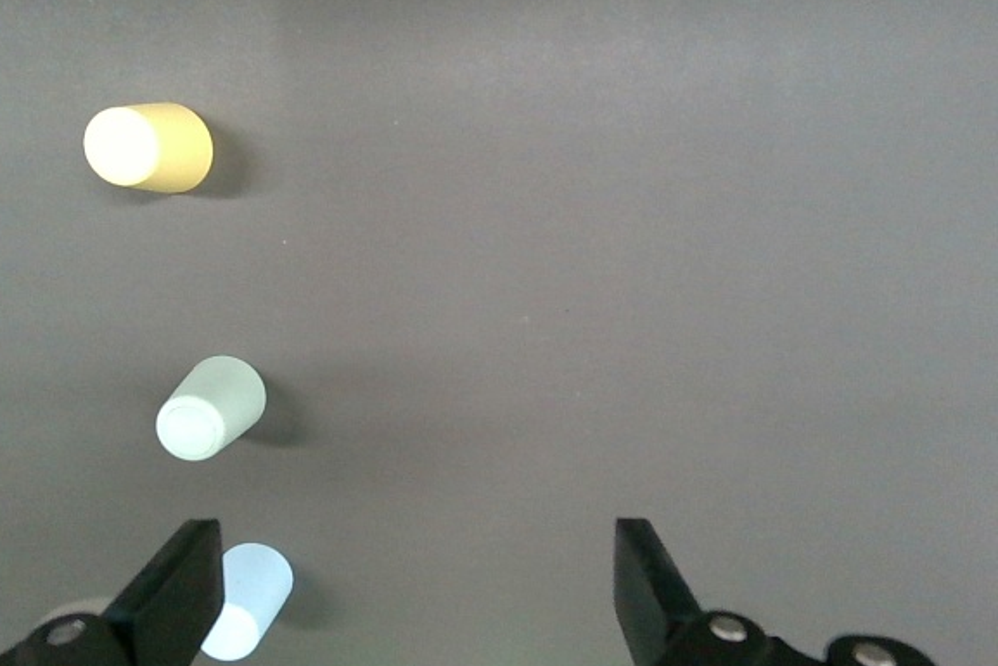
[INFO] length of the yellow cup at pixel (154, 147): 10.0 cm
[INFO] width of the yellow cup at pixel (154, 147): 6.4 cm
